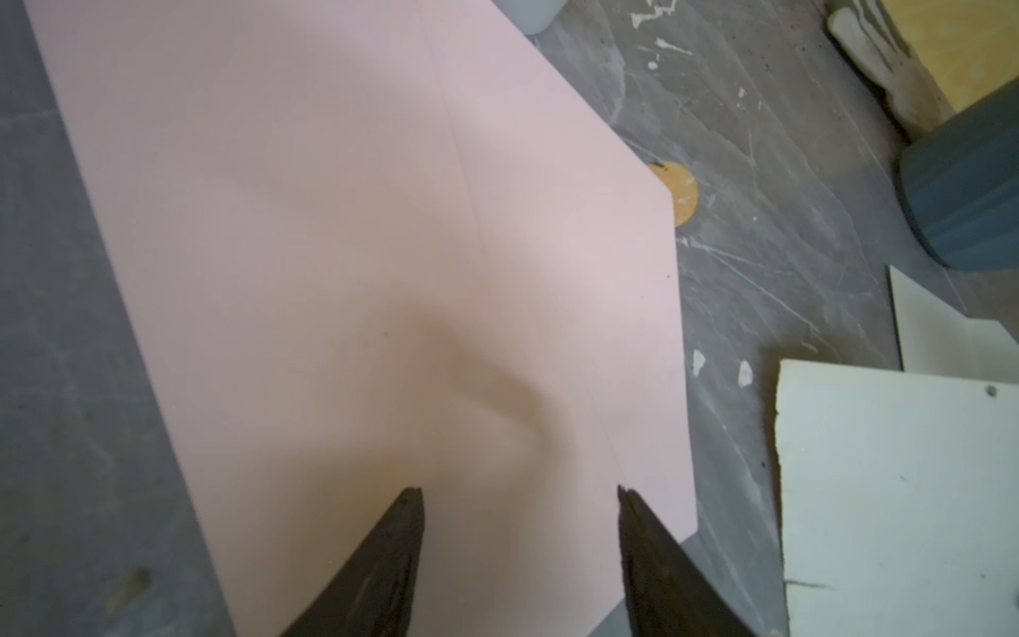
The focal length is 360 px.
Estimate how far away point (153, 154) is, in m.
0.091
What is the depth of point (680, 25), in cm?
21.0
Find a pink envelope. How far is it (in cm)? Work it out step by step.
Position in the image: (387, 231)
Opposite edges: (135, 331), (677, 288)
Apparent size = √((677 - 135)² + (331 - 288)²) = 544 px
Real size ≈ 17.9 cm
Distance from the camera = focal length × real size / apparent size = 360 × 17.9 / 544 = 11.8 cm
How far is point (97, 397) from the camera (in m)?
0.080
